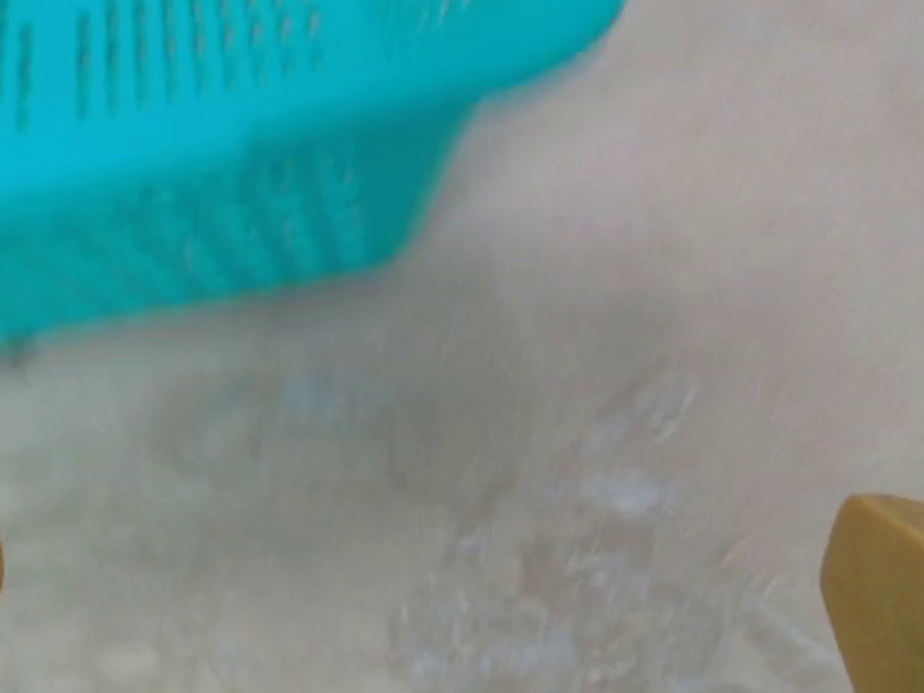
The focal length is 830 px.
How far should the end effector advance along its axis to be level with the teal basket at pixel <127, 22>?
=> 19.6 cm from the fingertips.
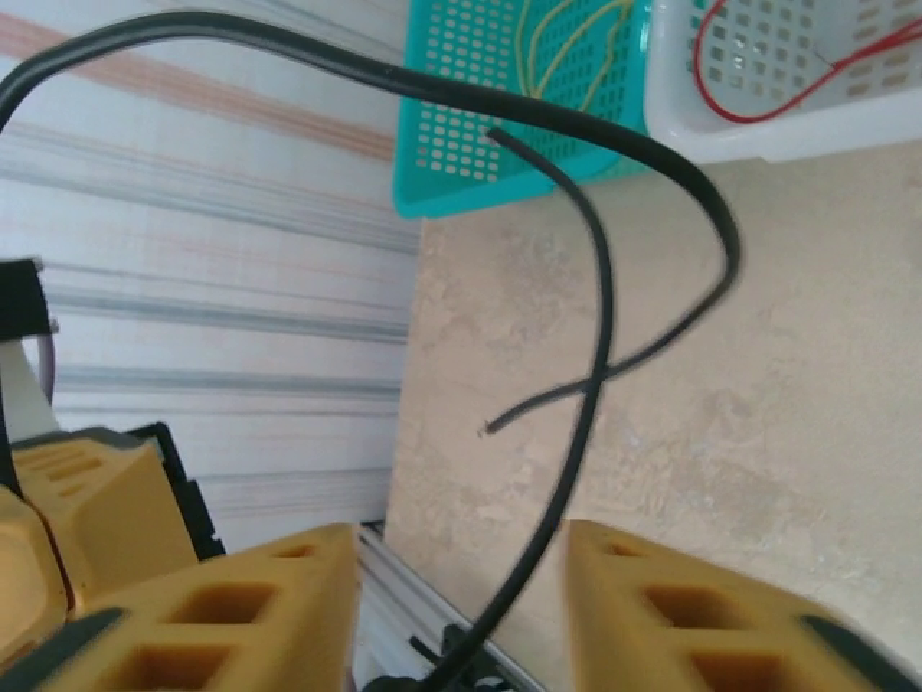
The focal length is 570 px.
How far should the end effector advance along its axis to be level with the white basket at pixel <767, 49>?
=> 26.1 cm from the fingertips.
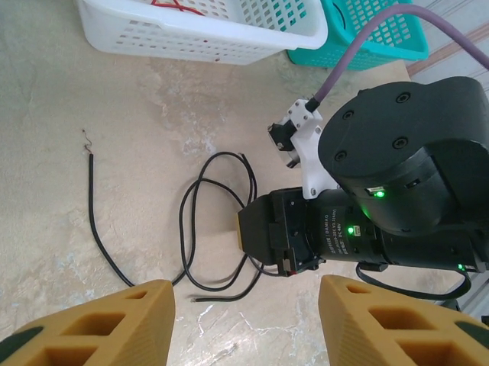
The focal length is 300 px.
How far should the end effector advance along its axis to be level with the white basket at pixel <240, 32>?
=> 20.9 cm from the fingertips.
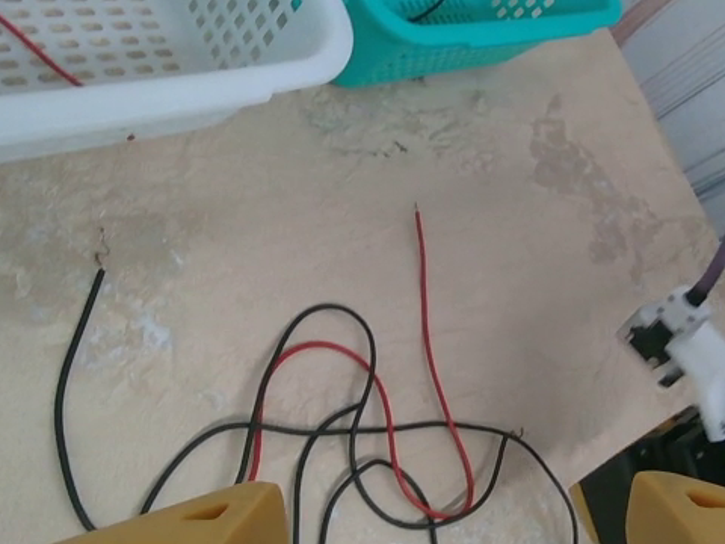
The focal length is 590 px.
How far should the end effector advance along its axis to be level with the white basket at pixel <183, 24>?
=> 31.6 cm from the fingertips.
